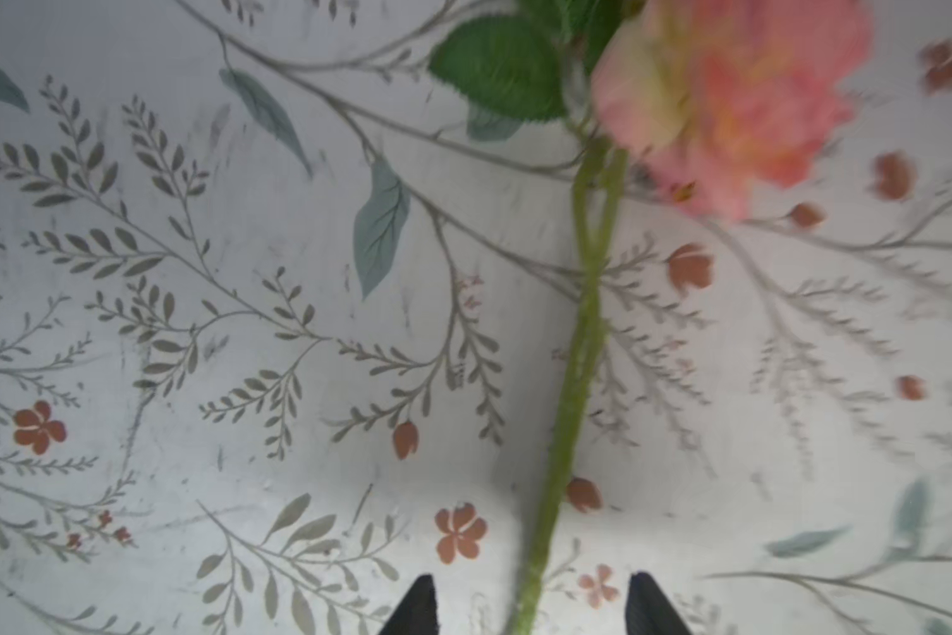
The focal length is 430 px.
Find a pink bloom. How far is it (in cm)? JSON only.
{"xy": [717, 74], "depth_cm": 10.1}
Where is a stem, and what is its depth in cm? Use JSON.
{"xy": [591, 240], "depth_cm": 13.4}
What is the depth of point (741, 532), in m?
0.133
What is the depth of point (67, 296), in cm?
12.7
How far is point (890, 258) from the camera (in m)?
0.138
